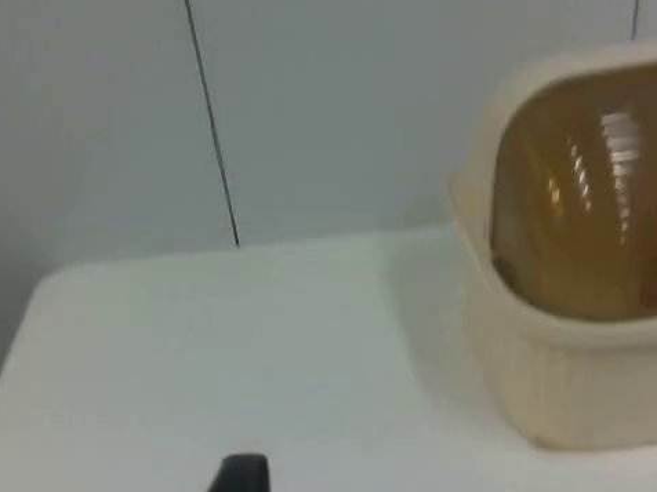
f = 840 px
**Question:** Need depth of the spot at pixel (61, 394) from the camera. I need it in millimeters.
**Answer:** Depth: 698 mm.

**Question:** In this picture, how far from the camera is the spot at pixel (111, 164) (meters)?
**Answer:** It's 0.820 m away.

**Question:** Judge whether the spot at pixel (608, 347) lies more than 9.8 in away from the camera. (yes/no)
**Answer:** yes

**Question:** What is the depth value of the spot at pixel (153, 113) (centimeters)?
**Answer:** About 79.1 cm.

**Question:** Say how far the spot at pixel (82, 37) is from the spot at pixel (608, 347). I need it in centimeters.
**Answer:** Close to 50.4 cm.

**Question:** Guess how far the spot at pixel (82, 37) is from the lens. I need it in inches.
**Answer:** That's 29.2 in.

